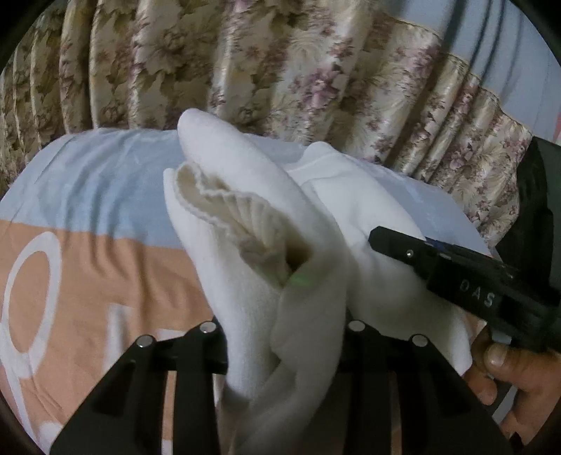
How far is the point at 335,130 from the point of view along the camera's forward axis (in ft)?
1.89

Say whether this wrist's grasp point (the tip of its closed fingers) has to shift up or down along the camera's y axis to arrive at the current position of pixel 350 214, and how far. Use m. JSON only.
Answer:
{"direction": "up", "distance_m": 0.046}

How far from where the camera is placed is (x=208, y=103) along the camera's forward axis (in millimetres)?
478

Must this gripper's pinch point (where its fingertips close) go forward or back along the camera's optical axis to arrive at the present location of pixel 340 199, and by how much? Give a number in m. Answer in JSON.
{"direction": "forward", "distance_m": 0.031}

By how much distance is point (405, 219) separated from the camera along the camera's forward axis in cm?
14.9

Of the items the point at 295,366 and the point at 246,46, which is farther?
the point at 246,46

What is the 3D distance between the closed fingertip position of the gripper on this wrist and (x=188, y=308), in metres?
0.08

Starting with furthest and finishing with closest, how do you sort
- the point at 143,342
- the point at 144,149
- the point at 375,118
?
the point at 375,118 → the point at 144,149 → the point at 143,342

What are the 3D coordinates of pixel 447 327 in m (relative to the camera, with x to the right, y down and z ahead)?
(0.105, 0.062, 0.094)

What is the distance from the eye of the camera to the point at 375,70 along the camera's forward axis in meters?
0.43

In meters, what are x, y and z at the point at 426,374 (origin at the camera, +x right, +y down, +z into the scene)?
(0.050, 0.050, 0.048)

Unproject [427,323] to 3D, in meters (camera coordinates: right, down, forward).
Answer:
(0.090, 0.058, 0.101)

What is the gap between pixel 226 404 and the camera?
0.197 ft

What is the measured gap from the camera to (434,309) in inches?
4.11

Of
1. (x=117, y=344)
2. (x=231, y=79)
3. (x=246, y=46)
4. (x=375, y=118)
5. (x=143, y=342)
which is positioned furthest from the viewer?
(x=375, y=118)

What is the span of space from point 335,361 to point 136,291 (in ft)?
0.50

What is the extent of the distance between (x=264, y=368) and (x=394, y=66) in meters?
0.64

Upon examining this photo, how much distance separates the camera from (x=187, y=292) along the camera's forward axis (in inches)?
6.05

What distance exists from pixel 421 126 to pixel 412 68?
194 millimetres

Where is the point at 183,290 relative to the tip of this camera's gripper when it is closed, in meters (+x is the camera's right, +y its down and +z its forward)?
(-0.077, 0.014, 0.023)

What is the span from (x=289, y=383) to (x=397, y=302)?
8.4cm

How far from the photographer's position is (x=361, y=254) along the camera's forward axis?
0.441ft

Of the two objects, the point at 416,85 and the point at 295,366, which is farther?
the point at 416,85

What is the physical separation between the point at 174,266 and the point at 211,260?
3.96 inches

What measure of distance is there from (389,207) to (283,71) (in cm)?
50.4

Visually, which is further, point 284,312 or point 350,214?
point 350,214

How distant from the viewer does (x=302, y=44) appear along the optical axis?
1.254ft
